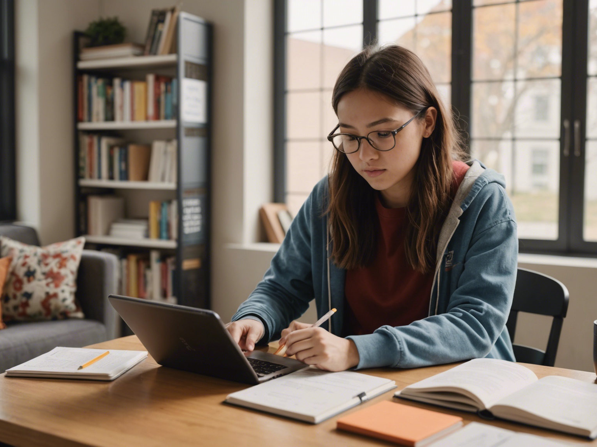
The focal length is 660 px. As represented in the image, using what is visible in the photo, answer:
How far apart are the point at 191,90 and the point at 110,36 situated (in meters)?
0.71

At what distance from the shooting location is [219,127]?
371cm

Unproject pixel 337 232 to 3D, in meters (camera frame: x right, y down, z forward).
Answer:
(0.10, 0.02, 1.71)

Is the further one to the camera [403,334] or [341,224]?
[341,224]

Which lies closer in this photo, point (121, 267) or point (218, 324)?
point (218, 324)

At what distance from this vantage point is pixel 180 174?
11.5 feet

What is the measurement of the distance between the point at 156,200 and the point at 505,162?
2.04 meters

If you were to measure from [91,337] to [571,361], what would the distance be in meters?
2.14

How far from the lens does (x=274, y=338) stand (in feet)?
5.44

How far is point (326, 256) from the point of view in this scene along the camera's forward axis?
5.72ft

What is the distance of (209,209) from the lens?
3.74 m

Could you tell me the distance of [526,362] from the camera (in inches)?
71.7

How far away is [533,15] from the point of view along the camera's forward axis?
307 cm

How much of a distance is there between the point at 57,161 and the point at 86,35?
0.77 meters

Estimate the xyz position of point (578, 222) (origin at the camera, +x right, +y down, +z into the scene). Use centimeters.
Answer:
(128, -1, 301)

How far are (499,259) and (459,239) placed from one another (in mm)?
117

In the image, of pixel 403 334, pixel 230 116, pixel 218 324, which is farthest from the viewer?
pixel 230 116

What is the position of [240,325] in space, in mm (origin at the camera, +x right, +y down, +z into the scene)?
(-130, 230, 1495)

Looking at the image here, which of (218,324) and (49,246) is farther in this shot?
(49,246)

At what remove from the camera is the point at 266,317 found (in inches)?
63.0

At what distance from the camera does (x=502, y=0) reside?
124 inches

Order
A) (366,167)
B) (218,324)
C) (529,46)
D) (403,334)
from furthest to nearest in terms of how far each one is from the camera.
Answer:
(529,46), (366,167), (403,334), (218,324)

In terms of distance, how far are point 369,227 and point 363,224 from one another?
0.02 m
